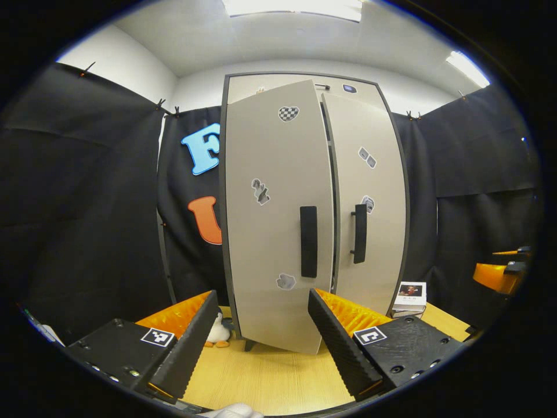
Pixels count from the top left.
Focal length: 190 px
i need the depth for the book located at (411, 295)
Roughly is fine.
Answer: 59 centimeters
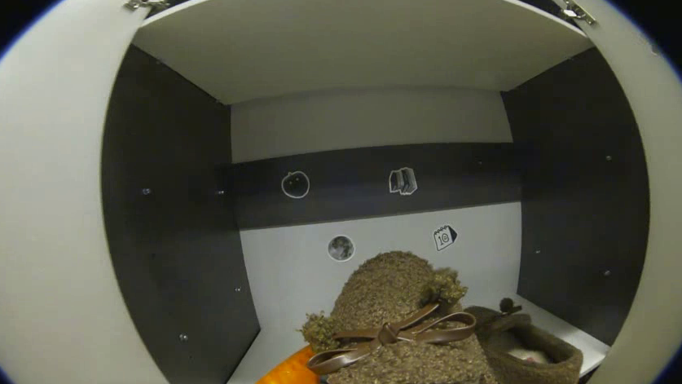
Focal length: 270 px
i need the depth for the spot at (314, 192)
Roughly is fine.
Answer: 37 centimeters
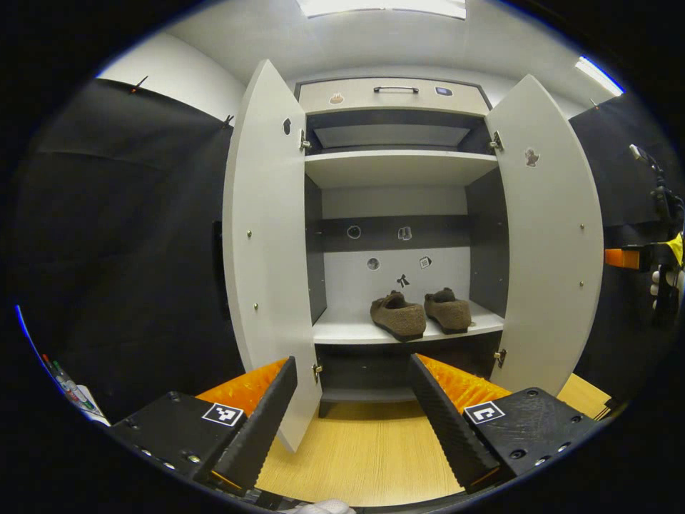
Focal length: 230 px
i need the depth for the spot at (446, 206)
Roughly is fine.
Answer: 65 centimeters
